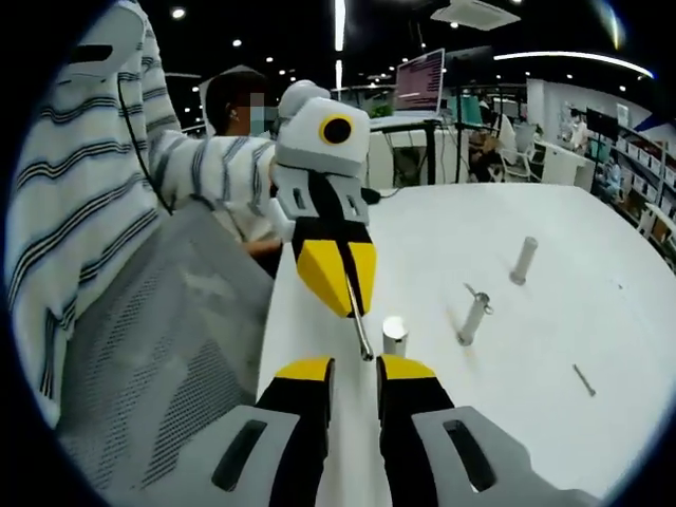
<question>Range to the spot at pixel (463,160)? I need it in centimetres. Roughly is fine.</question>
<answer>Its depth is about 175 cm.</answer>
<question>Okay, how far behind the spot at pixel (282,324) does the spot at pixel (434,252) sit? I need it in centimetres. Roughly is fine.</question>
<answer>Roughly 7 cm.</answer>
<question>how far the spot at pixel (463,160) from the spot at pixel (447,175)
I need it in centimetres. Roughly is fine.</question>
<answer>It's about 23 cm.</answer>
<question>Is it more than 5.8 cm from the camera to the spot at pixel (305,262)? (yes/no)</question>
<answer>Yes.</answer>
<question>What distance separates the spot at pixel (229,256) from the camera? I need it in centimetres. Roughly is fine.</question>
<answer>27 cm, roughly.</answer>
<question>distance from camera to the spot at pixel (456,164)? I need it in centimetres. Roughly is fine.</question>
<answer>The depth is 170 cm.</answer>
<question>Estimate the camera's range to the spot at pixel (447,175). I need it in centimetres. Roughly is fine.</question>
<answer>It's 183 cm away.</answer>
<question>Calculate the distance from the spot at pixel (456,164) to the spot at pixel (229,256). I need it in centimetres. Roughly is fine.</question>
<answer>About 200 cm.</answer>
